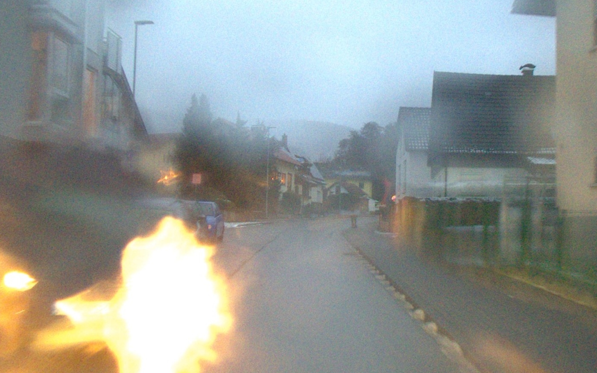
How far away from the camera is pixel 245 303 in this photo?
10.0 metres

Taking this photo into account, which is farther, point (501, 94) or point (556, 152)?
point (501, 94)

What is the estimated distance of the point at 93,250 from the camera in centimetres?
708

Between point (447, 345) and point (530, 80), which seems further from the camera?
point (530, 80)

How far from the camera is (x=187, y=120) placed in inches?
2316

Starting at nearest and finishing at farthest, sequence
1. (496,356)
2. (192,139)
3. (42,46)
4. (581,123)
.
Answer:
(496,356) → (581,123) → (42,46) → (192,139)

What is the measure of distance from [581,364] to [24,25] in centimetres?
1681

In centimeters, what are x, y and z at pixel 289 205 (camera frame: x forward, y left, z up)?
(7585, 100, -195)

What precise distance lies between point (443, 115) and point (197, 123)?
2358 centimetres

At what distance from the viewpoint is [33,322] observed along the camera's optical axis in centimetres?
677

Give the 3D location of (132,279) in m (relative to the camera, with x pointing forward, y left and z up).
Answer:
(7.03, 1.66, -0.89)

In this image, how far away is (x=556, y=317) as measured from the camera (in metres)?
8.19

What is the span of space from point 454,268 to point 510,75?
30.1 metres

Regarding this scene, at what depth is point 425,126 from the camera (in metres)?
49.8

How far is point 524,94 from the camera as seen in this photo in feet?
132

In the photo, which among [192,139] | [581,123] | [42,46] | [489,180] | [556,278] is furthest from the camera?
[192,139]

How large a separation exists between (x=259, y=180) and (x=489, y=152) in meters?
30.5

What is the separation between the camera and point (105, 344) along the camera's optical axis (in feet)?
22.6

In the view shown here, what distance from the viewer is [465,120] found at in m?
39.1

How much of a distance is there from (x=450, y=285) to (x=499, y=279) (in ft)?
3.94

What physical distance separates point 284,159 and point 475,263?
64.1 m

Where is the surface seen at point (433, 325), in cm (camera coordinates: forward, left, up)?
(805, -159, -156)

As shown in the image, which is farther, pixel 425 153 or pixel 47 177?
pixel 425 153
